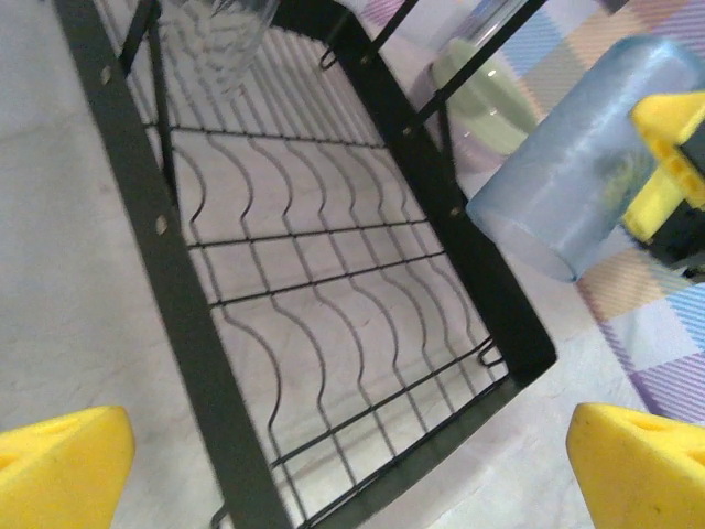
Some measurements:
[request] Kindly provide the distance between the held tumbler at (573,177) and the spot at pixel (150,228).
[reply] The direct distance between the held tumbler at (573,177) and the spot at pixel (150,228) works out to 22.8 centimetres.
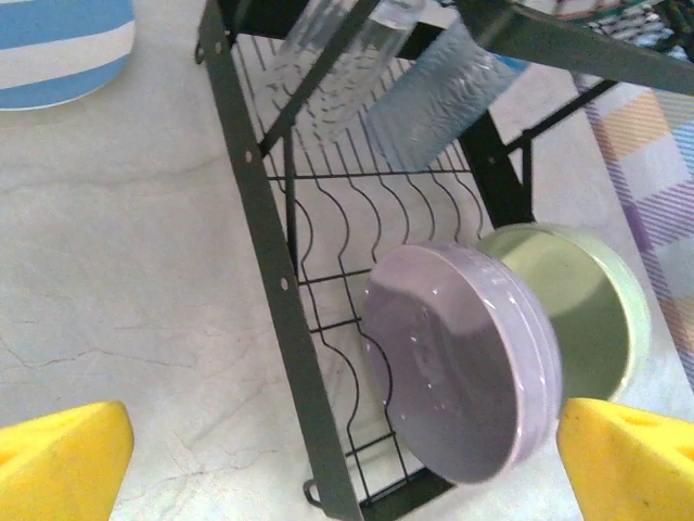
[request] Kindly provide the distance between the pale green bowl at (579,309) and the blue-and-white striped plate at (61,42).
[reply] The direct distance between the pale green bowl at (579,309) and the blue-and-white striped plate at (61,42) works out to 43.1 centimetres.
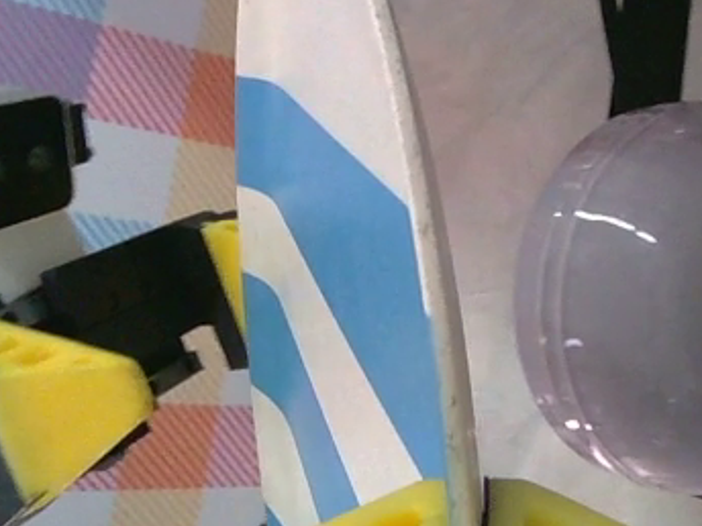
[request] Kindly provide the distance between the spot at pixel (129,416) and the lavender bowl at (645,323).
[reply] The direct distance between the spot at pixel (129,416) and the lavender bowl at (645,323) works out to 15.6 centimetres.
